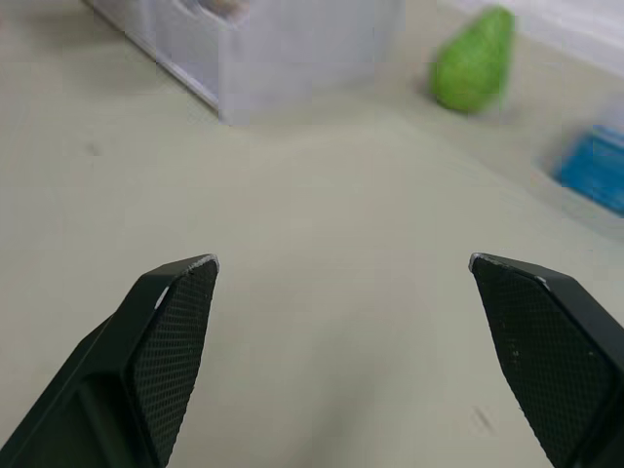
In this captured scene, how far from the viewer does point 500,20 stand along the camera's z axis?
324mm

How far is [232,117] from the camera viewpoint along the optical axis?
28.6 centimetres

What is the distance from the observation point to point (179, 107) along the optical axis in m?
0.285

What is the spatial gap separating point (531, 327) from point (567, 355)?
0.41 inches

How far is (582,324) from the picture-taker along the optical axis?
0.064 metres

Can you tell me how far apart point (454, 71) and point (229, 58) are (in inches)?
7.53

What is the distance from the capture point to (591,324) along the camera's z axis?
0.209 ft

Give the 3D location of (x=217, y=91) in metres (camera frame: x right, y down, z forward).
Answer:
(-0.069, -0.102, 0.276)

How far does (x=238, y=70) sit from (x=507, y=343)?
0.248m

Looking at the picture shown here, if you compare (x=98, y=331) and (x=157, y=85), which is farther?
(x=157, y=85)

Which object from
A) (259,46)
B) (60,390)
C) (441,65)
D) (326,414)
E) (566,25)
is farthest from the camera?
(566,25)

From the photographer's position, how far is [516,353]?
0.266 ft

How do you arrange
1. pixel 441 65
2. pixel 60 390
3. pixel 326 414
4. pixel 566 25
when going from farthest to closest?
1. pixel 566 25
2. pixel 441 65
3. pixel 326 414
4. pixel 60 390

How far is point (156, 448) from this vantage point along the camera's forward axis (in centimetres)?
6.5

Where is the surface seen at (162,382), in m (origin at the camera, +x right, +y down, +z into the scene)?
(-0.027, 0.027, 0.067)

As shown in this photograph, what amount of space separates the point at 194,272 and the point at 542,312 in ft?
0.236

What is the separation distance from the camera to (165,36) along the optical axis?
30.3 centimetres

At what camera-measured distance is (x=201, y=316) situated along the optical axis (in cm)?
9.0

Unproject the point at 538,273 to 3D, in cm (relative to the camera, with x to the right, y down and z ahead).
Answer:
(4.7, 0.9, 7.8)

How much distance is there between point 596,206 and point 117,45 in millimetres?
423

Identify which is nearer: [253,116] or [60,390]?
[60,390]

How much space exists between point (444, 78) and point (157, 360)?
339mm

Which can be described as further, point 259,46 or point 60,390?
point 259,46
